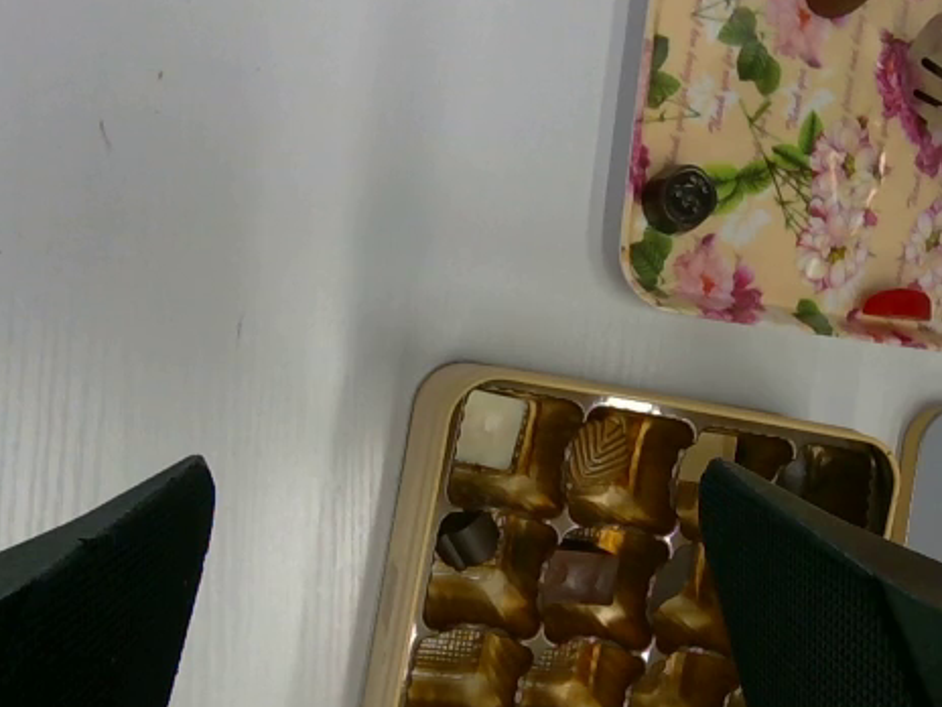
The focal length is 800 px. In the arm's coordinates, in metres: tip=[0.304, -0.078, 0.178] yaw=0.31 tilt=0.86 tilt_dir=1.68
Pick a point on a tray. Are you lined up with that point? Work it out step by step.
Tray: at (847, 202)
Going straight down, the gripper lands at: (364, 414)
Offset right in the image ≈ 0.208 m
Offset up in the image ≈ 0.090 m
Image right, in the arm's axes = (cos(yaw), sin(yaw)) = (cos(0.31), sin(0.31)) = (0.952, 0.305)
Image up, in the arm's axes = (-sin(yaw), cos(yaw)) = (-0.305, 0.952)
Move = offset right * image right + offset up * image up = 0.208 * (0.952, 0.305) + 0.090 * (-0.305, 0.952) = (0.171, 0.149) m
Target = tip + move = (0.304, -0.078) + (0.171, 0.149) = (0.475, 0.071) m
Length of the move = sqrt(0.171^2 + 0.149^2) = 0.227 m
Lined up (within 0.02 m)? 0.227 >= 0.02, so no
